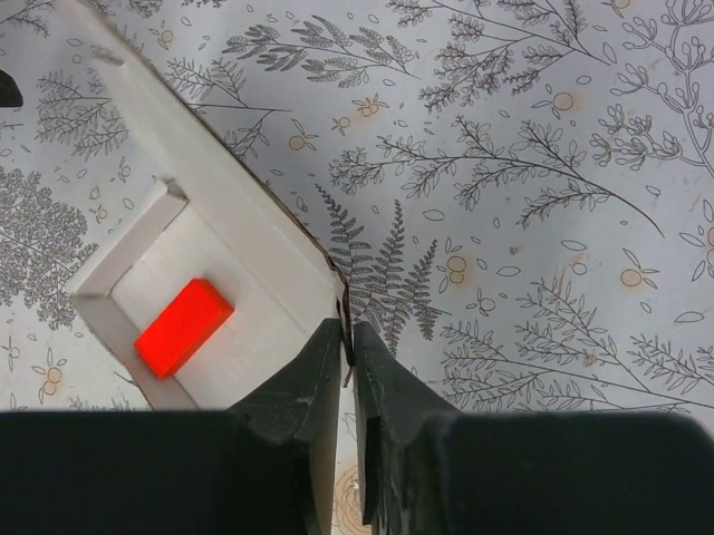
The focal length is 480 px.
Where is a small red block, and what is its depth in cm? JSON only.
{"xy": [198, 311], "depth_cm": 24.8}
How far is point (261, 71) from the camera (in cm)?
26.8
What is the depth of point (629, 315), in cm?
21.9
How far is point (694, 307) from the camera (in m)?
0.214
